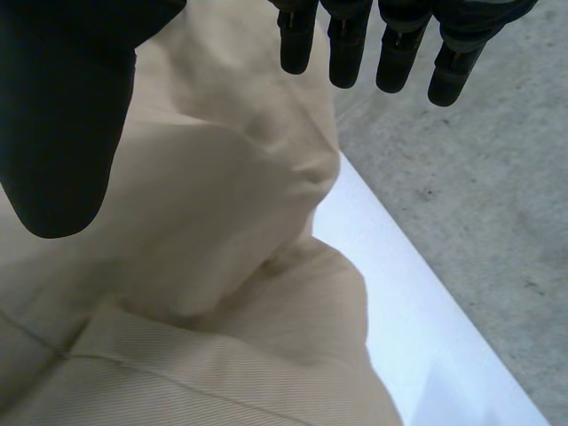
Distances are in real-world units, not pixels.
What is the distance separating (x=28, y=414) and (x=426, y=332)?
390 millimetres

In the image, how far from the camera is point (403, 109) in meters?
0.605

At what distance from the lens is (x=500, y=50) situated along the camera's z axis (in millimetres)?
523

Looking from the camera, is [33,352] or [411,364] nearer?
[33,352]

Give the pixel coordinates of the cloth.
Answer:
(195, 266)

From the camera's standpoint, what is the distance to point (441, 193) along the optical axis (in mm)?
585

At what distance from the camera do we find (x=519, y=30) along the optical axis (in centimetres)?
50.9

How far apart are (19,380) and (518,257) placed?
615 millimetres

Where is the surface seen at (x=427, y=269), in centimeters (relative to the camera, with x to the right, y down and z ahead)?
(24.6, 10.0, 58.6)

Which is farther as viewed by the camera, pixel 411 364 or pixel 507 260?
pixel 507 260

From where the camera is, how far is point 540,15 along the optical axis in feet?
1.625

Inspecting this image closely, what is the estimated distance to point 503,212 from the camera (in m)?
0.539

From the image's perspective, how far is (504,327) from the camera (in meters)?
0.552

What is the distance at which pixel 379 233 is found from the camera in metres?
0.522

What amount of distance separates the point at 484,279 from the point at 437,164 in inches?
7.88

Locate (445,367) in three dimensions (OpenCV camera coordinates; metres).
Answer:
(0.183, 0.175, 0.384)

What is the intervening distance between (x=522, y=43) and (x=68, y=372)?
25.75 inches
